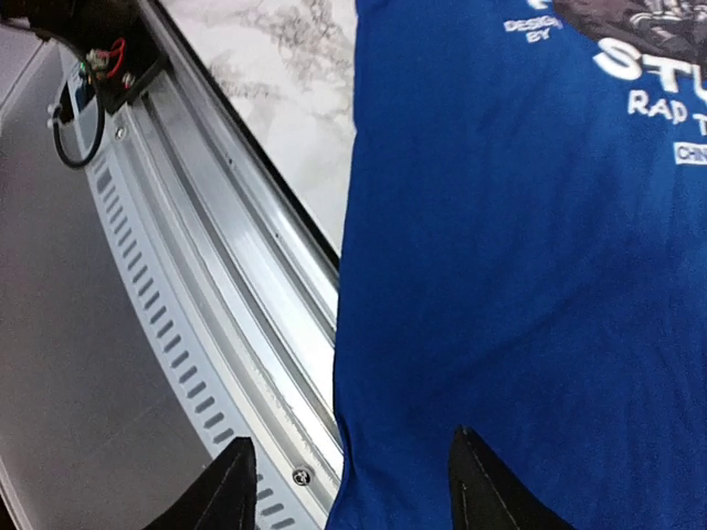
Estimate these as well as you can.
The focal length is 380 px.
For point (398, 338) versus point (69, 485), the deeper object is point (69, 485).
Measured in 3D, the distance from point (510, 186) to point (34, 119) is 48.5 cm.
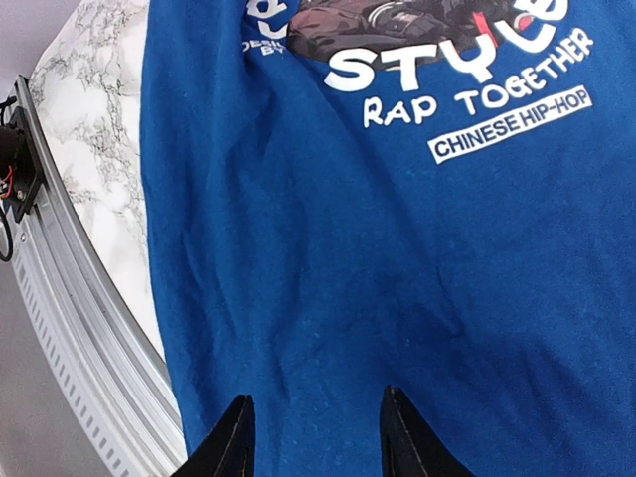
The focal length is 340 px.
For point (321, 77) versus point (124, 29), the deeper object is point (124, 29).
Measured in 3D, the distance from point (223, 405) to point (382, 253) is 11.9 cm.
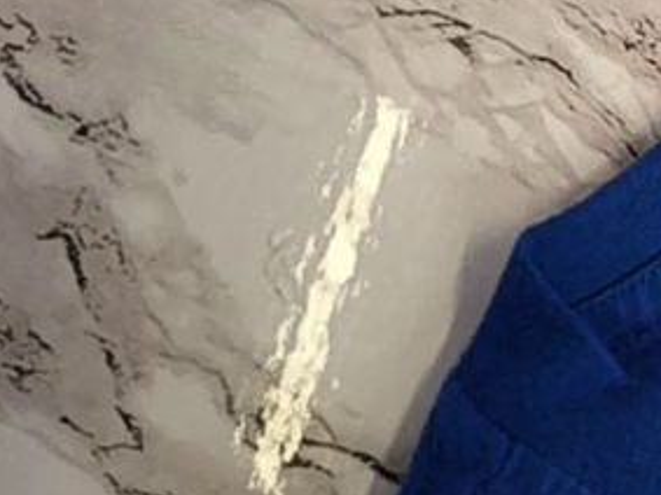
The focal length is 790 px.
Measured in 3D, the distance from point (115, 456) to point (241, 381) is 1.8 cm.
